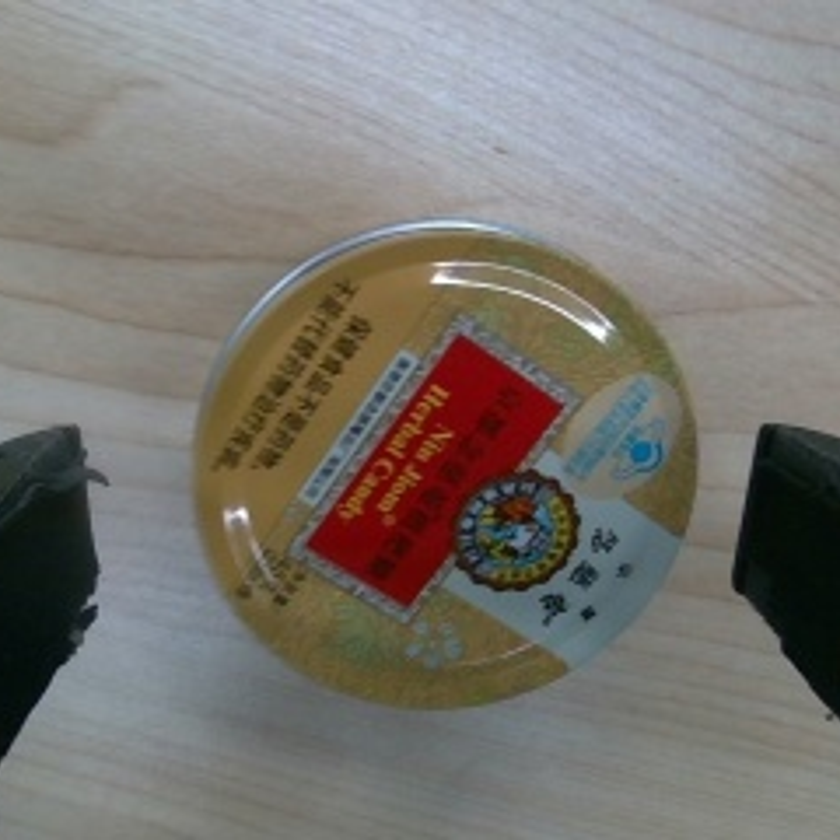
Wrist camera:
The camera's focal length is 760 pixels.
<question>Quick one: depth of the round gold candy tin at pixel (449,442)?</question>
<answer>about 10.2 centimetres</answer>
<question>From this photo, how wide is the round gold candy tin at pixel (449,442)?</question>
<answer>about 6.8 centimetres</answer>
